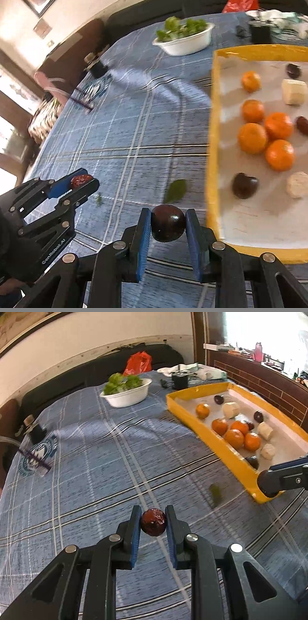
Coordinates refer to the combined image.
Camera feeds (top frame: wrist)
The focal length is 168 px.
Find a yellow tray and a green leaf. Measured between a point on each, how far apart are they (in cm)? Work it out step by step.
Yellow tray: pixel (211, 145), depth ≈ 17.2 cm
Green leaf: pixel (176, 191), depth ≈ 21.3 cm
Offset across the image ≈ 6.4 cm
Depth offset = 21.3 - 17.2 = 4.1 cm
Straight-line distance = √(offset across the image² + depth offset²) = √(6.4² + 4.1²) = 7.6 cm
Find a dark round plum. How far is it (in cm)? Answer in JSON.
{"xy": [168, 223], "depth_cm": 11.5}
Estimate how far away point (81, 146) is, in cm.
34.5
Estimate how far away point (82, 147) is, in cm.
34.2
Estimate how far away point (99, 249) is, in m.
0.22
